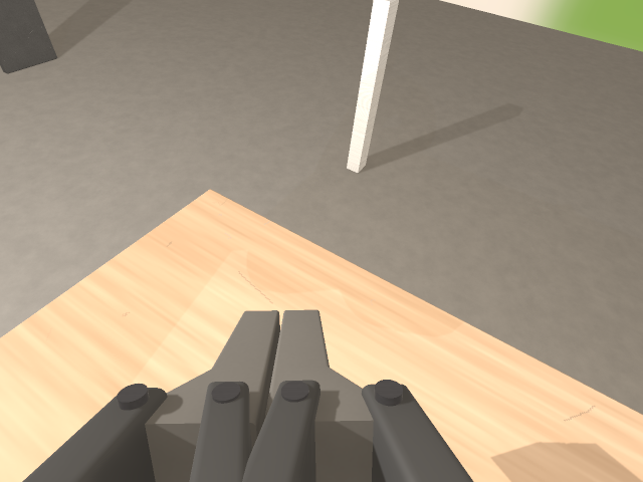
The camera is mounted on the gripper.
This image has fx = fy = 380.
From where the camera stands, is the spot at pixel 600,207 or the spot at pixel 41,57 closer? The nearer one is the spot at pixel 600,207.
From where the camera stands, is the spot at pixel 477,187 or the spot at pixel 602,340 closer? The nearer one is the spot at pixel 602,340.
From where the camera stands, is the spot at pixel 563,244 or the spot at pixel 40,19 closer? The nearer one is the spot at pixel 563,244.
Does the gap between the lens and the spot at pixel 565,305 exceed 7 feet? Answer yes or no. no
I need the actual distance from the spot at pixel 477,187 to the spot at pixel 565,305, not the on-screen one. ~2.1 feet
I need the actual distance from the spot at pixel 41,57 to the spot at pixel 602,340, not the on-screen one. It comes to 9.9 feet.
